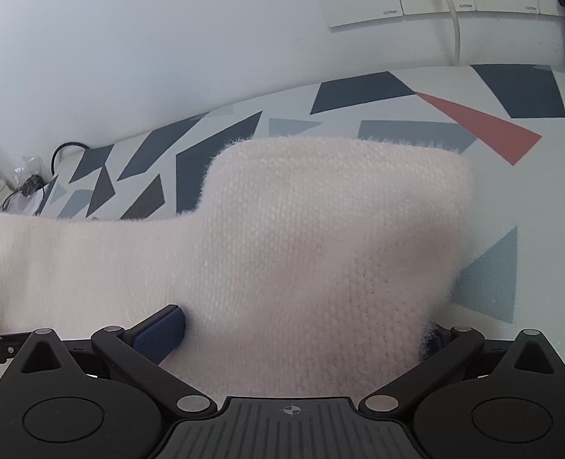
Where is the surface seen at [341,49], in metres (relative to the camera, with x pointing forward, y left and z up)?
(0.327, -0.067, 0.208)

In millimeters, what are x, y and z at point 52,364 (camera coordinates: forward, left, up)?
(71, 69, -40)

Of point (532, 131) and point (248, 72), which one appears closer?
point (532, 131)

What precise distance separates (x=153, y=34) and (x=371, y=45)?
278 mm

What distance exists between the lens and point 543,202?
0.514ft

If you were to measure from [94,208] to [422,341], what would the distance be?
40.0 cm

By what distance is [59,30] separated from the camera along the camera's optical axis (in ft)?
1.103

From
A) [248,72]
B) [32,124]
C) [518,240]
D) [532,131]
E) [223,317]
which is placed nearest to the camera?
[223,317]

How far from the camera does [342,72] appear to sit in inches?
13.69

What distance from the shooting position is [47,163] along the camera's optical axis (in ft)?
1.886

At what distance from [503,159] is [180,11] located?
0.383 metres

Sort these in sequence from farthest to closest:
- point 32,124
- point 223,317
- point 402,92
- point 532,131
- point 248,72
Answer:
point 32,124 > point 248,72 > point 402,92 > point 532,131 > point 223,317

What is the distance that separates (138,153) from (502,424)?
1.541 feet

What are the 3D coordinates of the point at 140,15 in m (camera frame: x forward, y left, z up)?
(0.323, 0.187, 0.281)

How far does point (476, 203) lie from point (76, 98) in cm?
58.4

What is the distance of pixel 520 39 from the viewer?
0.803ft

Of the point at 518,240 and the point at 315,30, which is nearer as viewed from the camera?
the point at 518,240

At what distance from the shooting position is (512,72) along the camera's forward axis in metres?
0.252

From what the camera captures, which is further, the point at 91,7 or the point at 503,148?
the point at 91,7

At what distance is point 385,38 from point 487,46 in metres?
0.124

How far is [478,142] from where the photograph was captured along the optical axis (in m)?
0.209

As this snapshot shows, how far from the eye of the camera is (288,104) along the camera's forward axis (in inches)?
13.54

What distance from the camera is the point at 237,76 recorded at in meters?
0.379
